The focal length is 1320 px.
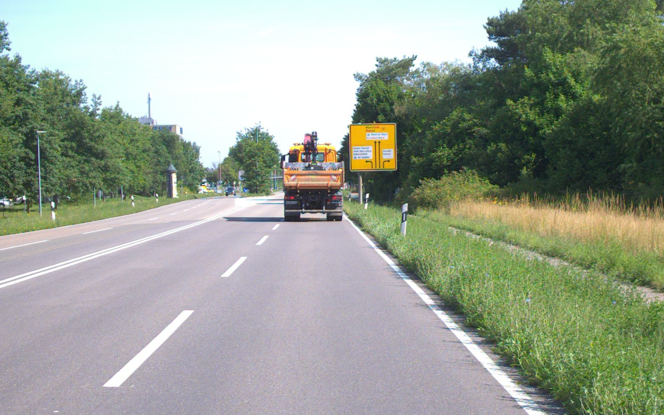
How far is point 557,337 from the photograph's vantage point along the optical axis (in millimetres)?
10736

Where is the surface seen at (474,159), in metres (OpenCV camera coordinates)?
(8.51, -2.85, 78.82)

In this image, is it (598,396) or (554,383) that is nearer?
(598,396)

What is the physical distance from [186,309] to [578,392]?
7410 millimetres

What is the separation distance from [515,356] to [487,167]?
62.8 m

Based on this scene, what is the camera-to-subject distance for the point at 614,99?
2600 inches

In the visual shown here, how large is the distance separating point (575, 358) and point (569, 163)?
57.8 meters

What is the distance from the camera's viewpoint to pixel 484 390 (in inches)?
385

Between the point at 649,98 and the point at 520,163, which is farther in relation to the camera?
the point at 520,163

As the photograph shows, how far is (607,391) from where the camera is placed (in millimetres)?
8250

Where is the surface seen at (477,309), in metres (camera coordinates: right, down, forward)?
(1.65, 1.14, 14.89)

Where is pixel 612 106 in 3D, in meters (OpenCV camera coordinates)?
(13.21, -4.69, 62.06)

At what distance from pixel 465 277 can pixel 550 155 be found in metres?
56.9

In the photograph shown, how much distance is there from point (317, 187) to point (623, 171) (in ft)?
56.0

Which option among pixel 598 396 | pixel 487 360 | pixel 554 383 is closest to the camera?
pixel 598 396

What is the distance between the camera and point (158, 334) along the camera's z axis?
13.2 meters

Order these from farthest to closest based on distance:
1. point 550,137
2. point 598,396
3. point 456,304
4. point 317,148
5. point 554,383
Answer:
point 550,137 → point 317,148 → point 456,304 → point 554,383 → point 598,396

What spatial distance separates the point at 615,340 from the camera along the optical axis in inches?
429

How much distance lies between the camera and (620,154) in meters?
63.5

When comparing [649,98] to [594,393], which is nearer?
[594,393]

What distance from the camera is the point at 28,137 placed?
7319 centimetres

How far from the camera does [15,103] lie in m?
74.7

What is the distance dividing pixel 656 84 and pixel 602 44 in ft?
49.1
